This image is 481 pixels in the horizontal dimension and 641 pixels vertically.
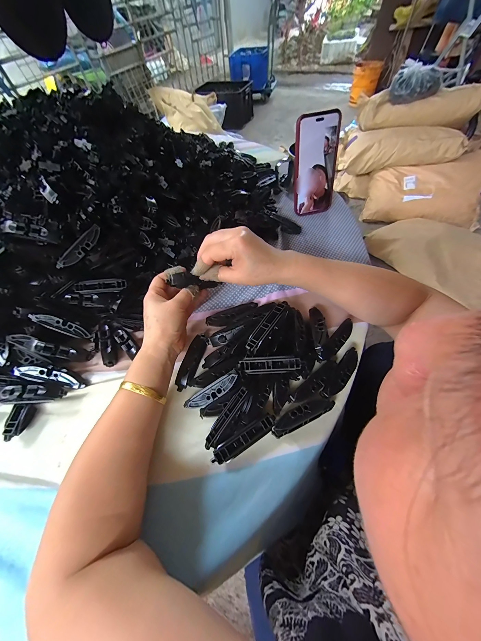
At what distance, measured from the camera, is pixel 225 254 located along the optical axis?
0.929ft

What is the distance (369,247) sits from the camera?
1.421 meters

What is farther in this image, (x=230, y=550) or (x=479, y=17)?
(x=479, y=17)

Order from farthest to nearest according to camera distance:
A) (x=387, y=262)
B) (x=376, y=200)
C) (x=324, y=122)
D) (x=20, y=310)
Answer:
(x=376, y=200) → (x=387, y=262) → (x=324, y=122) → (x=20, y=310)

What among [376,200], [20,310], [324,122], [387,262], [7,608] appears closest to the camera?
[7,608]

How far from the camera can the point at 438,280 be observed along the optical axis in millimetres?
1312

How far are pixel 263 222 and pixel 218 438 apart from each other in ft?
1.202

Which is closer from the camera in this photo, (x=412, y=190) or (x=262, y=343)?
(x=262, y=343)

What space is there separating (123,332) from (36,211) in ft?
0.676

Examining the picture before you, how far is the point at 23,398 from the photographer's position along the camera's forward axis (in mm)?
290

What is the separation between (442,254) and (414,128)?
868 millimetres

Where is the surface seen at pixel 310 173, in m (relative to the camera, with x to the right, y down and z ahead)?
(0.132, -0.277, 0.447)

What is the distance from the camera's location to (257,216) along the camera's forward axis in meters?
0.438

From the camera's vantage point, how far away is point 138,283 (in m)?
0.375

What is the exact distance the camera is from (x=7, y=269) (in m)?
0.340

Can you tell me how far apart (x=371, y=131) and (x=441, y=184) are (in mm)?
575

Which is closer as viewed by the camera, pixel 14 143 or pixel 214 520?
pixel 214 520

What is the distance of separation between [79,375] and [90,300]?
109 millimetres

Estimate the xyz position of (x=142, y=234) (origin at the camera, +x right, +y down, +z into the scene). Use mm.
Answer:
(-152, -134, 367)

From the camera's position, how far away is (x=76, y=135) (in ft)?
1.093

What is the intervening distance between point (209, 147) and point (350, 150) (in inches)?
66.34

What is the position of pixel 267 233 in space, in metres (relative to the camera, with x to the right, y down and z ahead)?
(0.051, -0.167, 0.454)

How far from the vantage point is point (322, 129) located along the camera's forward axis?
40.6 centimetres
